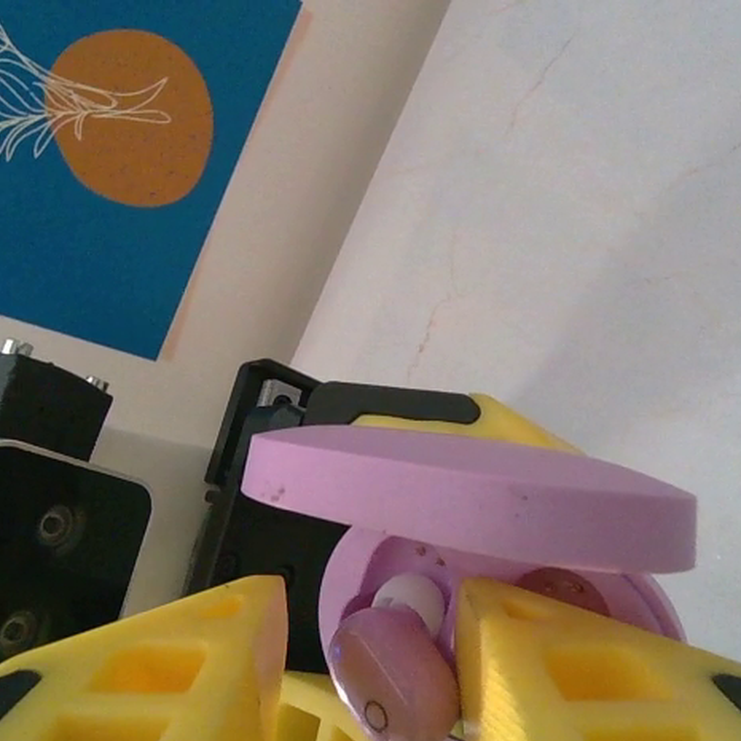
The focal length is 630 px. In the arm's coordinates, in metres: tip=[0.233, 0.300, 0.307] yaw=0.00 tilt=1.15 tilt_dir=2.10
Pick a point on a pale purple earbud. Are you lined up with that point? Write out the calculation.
Pale purple earbud: pixel (392, 676)
Spot straight below the gripper: (372, 606)
Gap right in the picture ~ 0.009 m
Gap up in the picture ~ -0.010 m
Picture right, in the arm's axes = (cos(yaw), sin(yaw)) = (cos(0.00), sin(0.00)) = (1.000, 0.000)
Picture up, in the arm's axes = (-sin(yaw), cos(yaw)) = (0.000, 1.000)
Move = gap right * picture right + gap up * picture up = 0.009 * (1.000, 0.000) + (-0.010) * (0.000, 1.000) = (0.009, -0.010) m
Goal = tip + move = (0.233, 0.300) + (0.009, -0.010) = (0.242, 0.290) m
Length of the move = sqrt(0.009**2 + (-0.010)**2) = 0.013 m
Lined up (within 0.02 m)? 0.013 < 0.02, so yes
